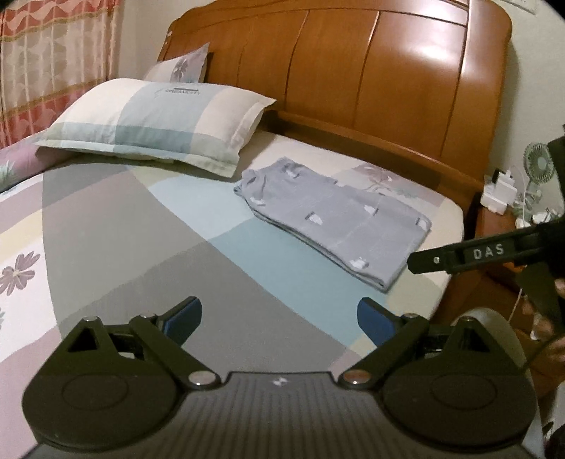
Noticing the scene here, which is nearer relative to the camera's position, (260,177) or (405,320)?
(405,320)

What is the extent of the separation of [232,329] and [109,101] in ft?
2.309

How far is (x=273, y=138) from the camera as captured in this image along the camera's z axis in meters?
0.780

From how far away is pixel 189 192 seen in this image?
0.476 metres

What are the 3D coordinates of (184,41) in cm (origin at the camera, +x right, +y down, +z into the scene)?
(-52.3, -107.3, 107.3)

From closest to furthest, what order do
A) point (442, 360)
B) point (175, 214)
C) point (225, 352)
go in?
point (442, 360)
point (225, 352)
point (175, 214)

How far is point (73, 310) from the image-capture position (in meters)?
0.239

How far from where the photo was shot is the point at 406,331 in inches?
3.28

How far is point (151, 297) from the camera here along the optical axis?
0.276 meters

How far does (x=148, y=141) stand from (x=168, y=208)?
23.4 cm

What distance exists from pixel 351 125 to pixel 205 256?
55.8 centimetres

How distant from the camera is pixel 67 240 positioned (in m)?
0.336

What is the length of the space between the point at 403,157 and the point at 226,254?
51.1 cm

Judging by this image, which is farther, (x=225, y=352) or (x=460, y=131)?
(x=460, y=131)

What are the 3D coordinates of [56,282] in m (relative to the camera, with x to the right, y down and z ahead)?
(-0.316, 0.063, 0.268)

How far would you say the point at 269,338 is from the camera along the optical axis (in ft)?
0.817

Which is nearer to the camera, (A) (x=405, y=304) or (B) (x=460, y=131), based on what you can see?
(A) (x=405, y=304)

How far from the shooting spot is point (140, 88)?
1.886 ft

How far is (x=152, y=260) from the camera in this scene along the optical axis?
323mm

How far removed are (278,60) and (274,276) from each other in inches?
30.57

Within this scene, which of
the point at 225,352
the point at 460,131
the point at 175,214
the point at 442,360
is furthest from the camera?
the point at 460,131

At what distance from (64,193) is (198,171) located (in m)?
0.341

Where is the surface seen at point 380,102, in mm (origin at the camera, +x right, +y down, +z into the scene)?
(263, -355, 587)
